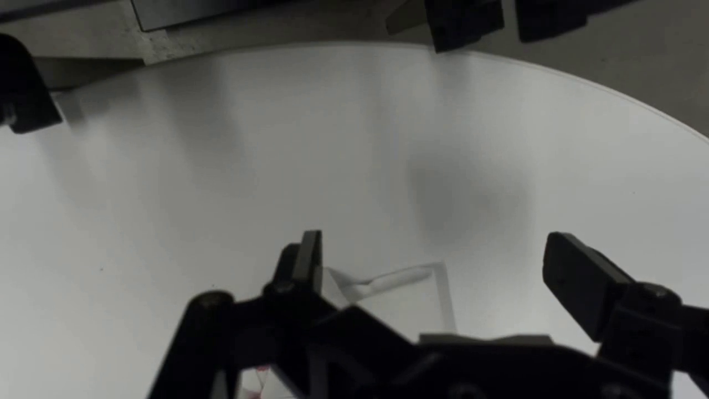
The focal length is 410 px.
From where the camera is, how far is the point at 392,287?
26.5 centimetres

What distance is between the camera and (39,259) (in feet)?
0.839

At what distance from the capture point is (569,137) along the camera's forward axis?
0.248m

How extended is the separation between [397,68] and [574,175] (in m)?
0.131

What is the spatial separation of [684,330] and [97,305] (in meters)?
0.307

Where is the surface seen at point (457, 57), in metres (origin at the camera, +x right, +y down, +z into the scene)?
(0.057, -0.081, 0.228)

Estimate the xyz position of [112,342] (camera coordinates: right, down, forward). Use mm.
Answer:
(-169, 97, 280)

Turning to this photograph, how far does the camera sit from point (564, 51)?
0.856 m

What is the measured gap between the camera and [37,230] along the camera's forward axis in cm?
24.9

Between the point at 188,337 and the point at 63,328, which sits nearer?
the point at 188,337

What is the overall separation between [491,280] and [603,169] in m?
0.100

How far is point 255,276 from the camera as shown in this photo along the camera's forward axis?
0.269 meters

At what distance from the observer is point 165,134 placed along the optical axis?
0.767 feet

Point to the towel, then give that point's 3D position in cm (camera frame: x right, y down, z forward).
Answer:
(407, 304), at (3.4, 6.9, 27.0)

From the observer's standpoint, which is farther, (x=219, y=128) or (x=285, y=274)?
(x=219, y=128)

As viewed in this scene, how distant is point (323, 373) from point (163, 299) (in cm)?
21.4

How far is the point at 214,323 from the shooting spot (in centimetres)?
9.9

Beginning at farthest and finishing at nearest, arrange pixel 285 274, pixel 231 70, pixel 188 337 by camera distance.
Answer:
pixel 231 70 > pixel 285 274 > pixel 188 337
